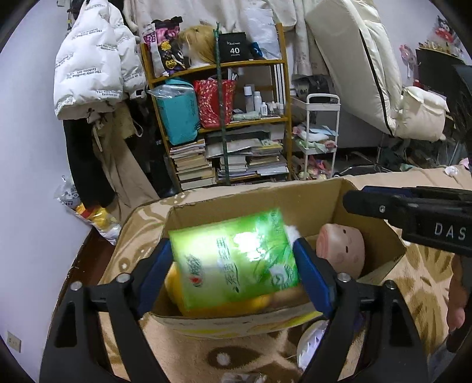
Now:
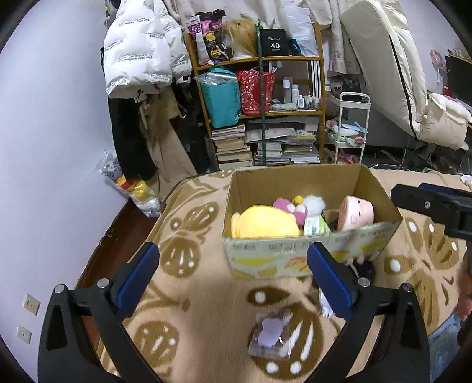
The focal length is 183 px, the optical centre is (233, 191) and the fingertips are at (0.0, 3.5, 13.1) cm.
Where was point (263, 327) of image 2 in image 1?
out of view
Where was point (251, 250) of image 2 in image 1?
[192, 326]
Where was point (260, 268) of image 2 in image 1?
[215, 334]
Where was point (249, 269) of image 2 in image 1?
[201, 335]
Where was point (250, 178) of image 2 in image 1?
[195, 212]
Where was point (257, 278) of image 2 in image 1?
[215, 339]
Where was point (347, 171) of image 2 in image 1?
[323, 190]
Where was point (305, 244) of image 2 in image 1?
[269, 317]
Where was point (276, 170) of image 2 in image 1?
[231, 199]
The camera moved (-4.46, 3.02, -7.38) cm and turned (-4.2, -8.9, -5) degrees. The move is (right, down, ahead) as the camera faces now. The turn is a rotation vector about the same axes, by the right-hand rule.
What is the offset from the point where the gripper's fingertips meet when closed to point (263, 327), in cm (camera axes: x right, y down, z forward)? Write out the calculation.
Match in image 1: out of view, so can't triangulate
Estimated depth: about 19.1 cm
Right of the camera: about 4.0 cm
Down from the camera: about 18.2 cm
From the fingertips = (right, down, depth) - fingertips = (4.0, 18.2, 19.1) - (0.0, 3.5, 13.1) = (4.0, 14.7, 6.0) cm
Would the fingertips close on that exact spot? no
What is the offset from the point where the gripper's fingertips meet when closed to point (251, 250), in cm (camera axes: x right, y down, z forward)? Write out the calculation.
Match in image 1: (192, 326)
Lens distortion: too large to triangulate
Estimated depth: about 20.1 cm
Right of the camera: about 2.1 cm
Down from the camera: about 6.8 cm
From the fingertips = (right, down, depth) - fingertips = (2.1, 6.8, 20.1) - (0.0, 3.5, 13.1) = (2.1, 3.3, 7.0) cm
Would the fingertips close on that exact spot? no
